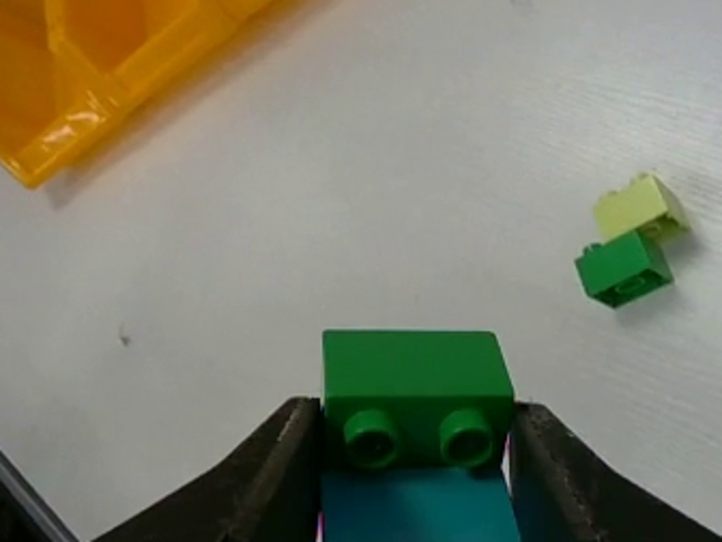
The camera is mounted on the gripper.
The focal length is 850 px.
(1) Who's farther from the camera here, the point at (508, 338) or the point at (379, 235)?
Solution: the point at (379, 235)
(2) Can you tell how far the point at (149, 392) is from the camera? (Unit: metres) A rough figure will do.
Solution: 0.58 m
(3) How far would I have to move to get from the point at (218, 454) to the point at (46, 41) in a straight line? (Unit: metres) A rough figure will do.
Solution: 0.43 m
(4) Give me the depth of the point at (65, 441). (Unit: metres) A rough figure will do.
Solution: 0.63 m
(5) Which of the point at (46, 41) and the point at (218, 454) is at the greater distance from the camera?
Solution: the point at (46, 41)
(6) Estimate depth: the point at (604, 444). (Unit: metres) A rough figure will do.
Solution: 0.38 m
